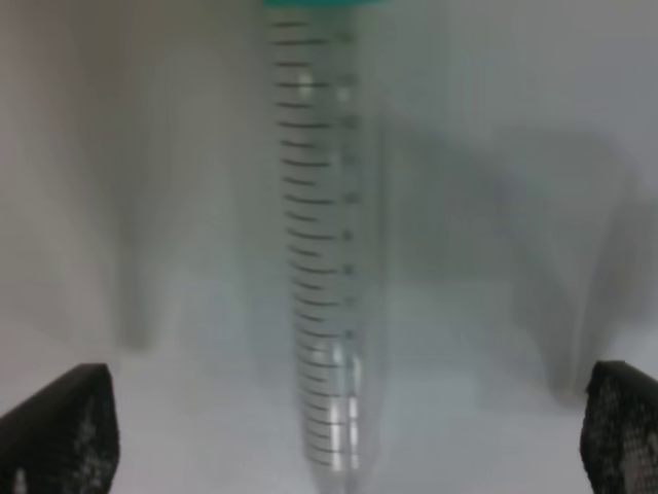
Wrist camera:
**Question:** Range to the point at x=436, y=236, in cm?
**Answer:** Approx. 12.0 cm.

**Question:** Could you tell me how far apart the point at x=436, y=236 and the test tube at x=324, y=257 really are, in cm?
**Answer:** Approx. 2.2 cm.

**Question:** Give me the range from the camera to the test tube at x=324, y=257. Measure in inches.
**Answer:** Approx. 4.9 in.

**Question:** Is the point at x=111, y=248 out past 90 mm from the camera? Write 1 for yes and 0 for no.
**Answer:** 1

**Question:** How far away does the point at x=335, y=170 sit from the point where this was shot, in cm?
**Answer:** Approx. 11.7 cm.

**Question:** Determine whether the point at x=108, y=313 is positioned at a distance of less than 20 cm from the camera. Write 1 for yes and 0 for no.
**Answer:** 1

